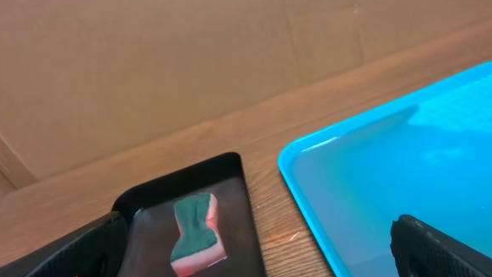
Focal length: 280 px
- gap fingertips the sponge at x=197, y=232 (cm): 22.9
